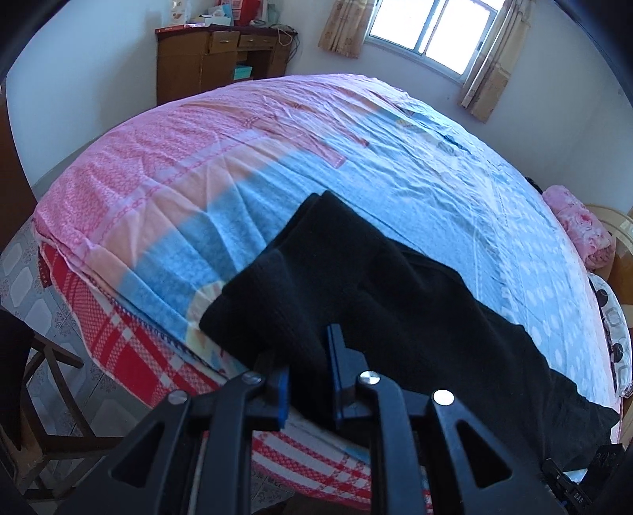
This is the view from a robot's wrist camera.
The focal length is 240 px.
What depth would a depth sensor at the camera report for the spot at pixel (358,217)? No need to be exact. 6 in.
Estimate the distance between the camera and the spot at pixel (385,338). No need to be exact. 5 in.
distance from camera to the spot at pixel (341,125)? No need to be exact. 14 in.
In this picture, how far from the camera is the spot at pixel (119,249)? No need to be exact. 5 in.
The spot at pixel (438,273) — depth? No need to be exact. 6 in.
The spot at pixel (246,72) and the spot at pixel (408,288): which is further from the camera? The spot at pixel (246,72).
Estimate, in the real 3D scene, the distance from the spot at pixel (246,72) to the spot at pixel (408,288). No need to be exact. 87 in.
